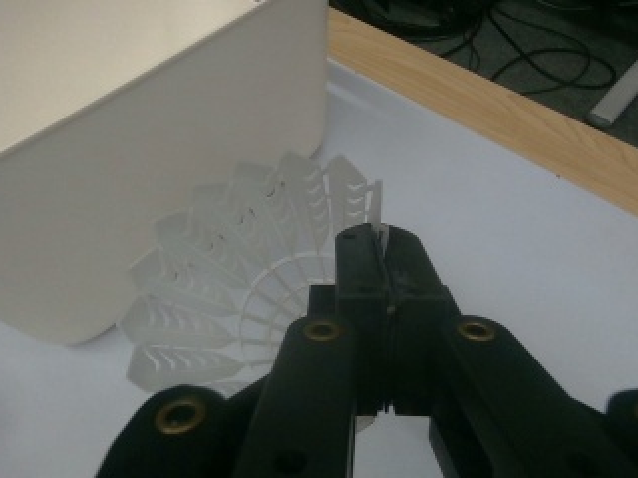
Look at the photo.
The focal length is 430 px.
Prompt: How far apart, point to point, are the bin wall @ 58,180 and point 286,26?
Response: About 0.131 metres.

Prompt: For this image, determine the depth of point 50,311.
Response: I'd estimate 0.220 metres.

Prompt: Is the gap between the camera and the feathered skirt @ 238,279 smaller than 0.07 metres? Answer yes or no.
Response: no

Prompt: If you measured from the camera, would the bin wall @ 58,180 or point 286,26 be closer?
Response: The bin wall @ 58,180 is in front.

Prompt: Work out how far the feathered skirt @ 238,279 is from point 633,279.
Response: Looks like 0.264 metres.

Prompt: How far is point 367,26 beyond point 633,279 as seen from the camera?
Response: Depth difference is 0.202 metres.

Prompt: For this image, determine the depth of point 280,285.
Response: About 0.169 metres from the camera.

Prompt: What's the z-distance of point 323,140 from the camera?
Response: The camera is 0.356 metres from point 323,140.

